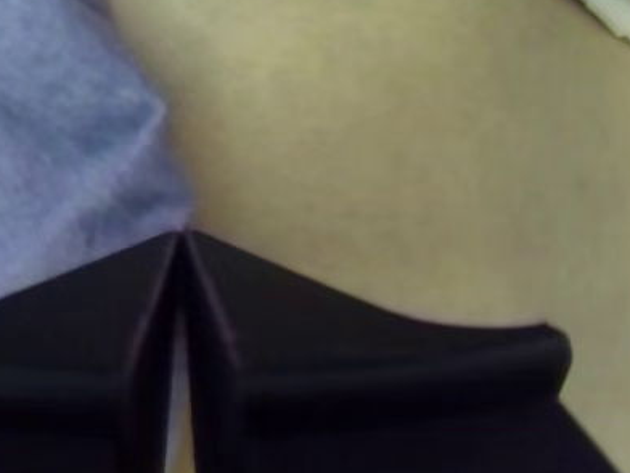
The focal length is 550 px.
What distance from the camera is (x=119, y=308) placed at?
2.41 inches

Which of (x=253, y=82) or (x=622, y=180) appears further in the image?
(x=622, y=180)

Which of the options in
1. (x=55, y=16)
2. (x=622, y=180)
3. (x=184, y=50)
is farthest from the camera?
(x=622, y=180)

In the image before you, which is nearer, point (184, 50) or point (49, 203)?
point (49, 203)

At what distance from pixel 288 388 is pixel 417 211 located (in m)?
0.12

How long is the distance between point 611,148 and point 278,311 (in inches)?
6.23

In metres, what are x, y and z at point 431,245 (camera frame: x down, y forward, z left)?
(0.003, 0.156, -0.033)

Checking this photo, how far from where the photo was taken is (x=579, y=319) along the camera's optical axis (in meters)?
0.16

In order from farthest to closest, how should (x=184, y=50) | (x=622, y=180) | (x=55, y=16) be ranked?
(x=622, y=180) → (x=184, y=50) → (x=55, y=16)

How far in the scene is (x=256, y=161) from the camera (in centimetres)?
14.8

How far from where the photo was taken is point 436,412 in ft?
0.15

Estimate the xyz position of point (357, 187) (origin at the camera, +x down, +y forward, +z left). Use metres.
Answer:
(-0.013, 0.153, -0.012)

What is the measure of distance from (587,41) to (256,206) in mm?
133

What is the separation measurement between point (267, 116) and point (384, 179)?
0.123 feet

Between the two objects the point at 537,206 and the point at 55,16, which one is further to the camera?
the point at 537,206

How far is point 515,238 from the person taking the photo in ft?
0.53

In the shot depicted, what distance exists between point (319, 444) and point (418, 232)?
117 millimetres

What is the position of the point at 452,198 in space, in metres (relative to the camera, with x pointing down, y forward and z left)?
(-0.009, 0.158, -0.040)

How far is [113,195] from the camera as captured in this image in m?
0.12

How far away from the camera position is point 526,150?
165 millimetres

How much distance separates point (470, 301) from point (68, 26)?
13.1 centimetres

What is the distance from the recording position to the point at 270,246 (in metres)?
0.15

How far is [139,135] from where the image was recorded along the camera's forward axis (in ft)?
0.39
